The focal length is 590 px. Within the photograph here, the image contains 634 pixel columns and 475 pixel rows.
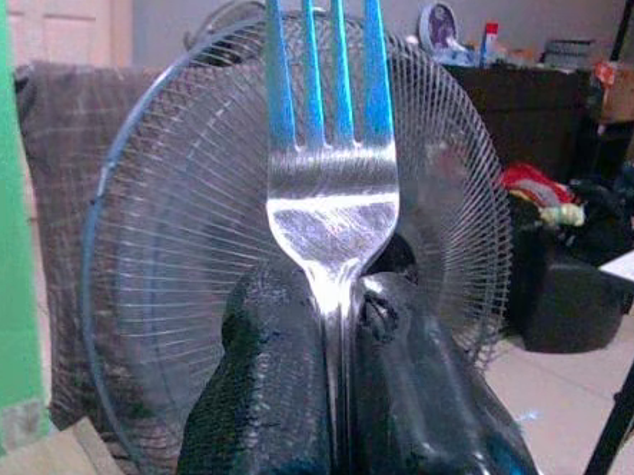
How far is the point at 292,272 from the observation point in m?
0.097

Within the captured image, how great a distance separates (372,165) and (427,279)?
15.66 inches

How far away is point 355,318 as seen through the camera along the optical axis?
85 mm

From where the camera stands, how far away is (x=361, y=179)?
0.385 feet

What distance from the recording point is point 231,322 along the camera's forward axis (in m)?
0.084

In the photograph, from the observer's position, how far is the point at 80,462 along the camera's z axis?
1.070 ft

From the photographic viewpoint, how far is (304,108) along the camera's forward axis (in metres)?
0.125

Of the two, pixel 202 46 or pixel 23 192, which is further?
pixel 202 46

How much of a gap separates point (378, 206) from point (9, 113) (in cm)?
22.5

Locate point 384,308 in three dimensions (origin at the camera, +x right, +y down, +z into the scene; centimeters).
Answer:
(0.9, 1.0, 8.0)

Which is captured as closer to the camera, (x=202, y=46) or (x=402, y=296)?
(x=402, y=296)

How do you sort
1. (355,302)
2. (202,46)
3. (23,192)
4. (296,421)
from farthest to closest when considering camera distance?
(202,46)
(23,192)
(355,302)
(296,421)

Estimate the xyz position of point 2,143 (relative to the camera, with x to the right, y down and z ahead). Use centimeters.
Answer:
(-14.9, -4.4, 26.7)

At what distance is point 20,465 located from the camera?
31.9 cm

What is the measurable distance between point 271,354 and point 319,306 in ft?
0.086

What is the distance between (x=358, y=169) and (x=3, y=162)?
221 mm

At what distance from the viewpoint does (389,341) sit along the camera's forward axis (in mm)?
73

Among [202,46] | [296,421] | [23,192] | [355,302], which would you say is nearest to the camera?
[296,421]

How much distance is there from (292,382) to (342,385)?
0.64 inches

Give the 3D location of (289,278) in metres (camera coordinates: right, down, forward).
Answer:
(-0.005, 0.007, 0.094)

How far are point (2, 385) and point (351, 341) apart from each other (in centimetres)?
29.3

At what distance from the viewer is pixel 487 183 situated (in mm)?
540
